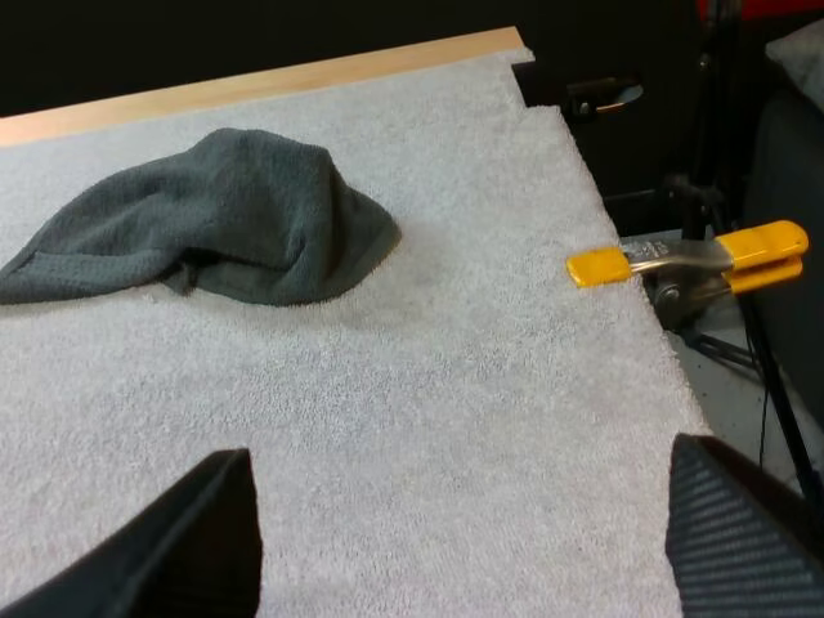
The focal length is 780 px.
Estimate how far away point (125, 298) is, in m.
0.483
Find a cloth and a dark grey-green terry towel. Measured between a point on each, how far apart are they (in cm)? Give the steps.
Cloth: at (458, 428), depth ≈ 38.8 cm
Dark grey-green terry towel: at (250, 218), depth ≈ 46.1 cm
Difference across the image ≈ 16.4 cm
Depth difference = 46.1 - 38.8 = 7.3 cm
Total distance = √(difference across the image² + depth difference²) = √(16.4² + 7.3²) = 18.0 cm
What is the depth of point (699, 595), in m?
0.105
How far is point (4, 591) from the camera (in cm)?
34.4
